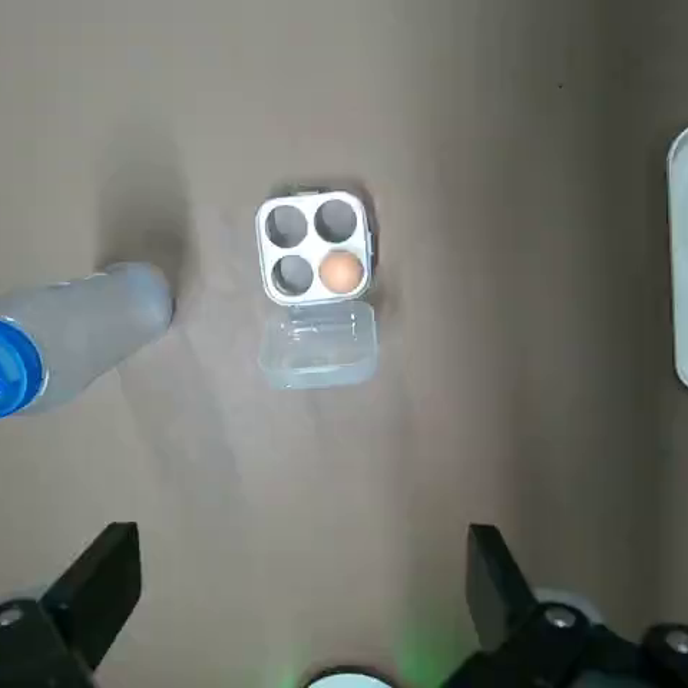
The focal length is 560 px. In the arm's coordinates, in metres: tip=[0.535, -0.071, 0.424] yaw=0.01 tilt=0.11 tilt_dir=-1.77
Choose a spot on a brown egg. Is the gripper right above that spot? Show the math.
Brown egg: at (341, 268)
Going straight down, the gripper lands at: (343, 311)
Gap right in the picture ~ -0.001 m
Gap up in the picture ~ 0.042 m
Picture right, in the arm's axes = (cos(yaw), sin(yaw)) = (cos(0.01), sin(0.01)) = (1.000, 0.010)
Picture up, in the arm's axes = (-sin(yaw), cos(yaw)) = (-0.010, 1.000)
Move = gap right * picture right + gap up * picture up = -0.001 * (1.000, 0.010) + 0.042 * (-0.010, 1.000) = (-0.001, 0.042) m
Goal = tip + move = (0.535, -0.071) + (-0.001, 0.042) = (0.534, -0.029) m
Length of the move = sqrt((-0.001)**2 + 0.042**2) = 0.042 m
Lined up (within 0.02 m)? 0.042 >= 0.02, so no
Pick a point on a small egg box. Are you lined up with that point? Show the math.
Small egg box: at (300, 228)
Going straight down, the gripper lands at: (343, 311)
Gap right in the picture ~ -0.041 m
Gap up in the picture ~ 0.077 m
Picture right, in the arm's axes = (cos(yaw), sin(yaw)) = (cos(0.01), sin(0.01)) = (1.000, 0.010)
Picture up, in the arm's axes = (-sin(yaw), cos(yaw)) = (-0.010, 1.000)
Move = gap right * picture right + gap up * picture up = -0.041 * (1.000, 0.010) + 0.077 * (-0.010, 1.000) = (-0.042, 0.077) m
Goal = tip + move = (0.535, -0.071) + (-0.042, 0.077) = (0.493, 0.006) m
Length of the move = sqrt((-0.042)**2 + 0.077**2) = 0.088 m
Lined up (within 0.02 m)? 0.088 >= 0.02, so no
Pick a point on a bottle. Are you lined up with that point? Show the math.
Bottle: at (36, 344)
Going straight down, the gripper lands at: (343, 311)
Gap right in the picture ~ -0.195 m
Gap up in the picture ~ 0.007 m (as if seen from straight overhead; perspective puts the point's pixel below the landing spot)
Picture right, in the arm's axes = (cos(yaw), sin(yaw)) = (cos(0.01), sin(0.01)) = (1.000, 0.010)
Picture up, in the arm's axes = (-sin(yaw), cos(yaw)) = (-0.010, 1.000)
Move = gap right * picture right + gap up * picture up = -0.195 * (1.000, 0.010) + 0.007 * (-0.010, 1.000) = (-0.195, 0.005) m
Goal = tip + move = (0.535, -0.071) + (-0.195, 0.005) = (0.340, -0.066) m
Length of the move = sqrt((-0.195)**2 + 0.005**2) = 0.195 m
Lined up (within 0.02 m)? 0.195 >= 0.02, so no
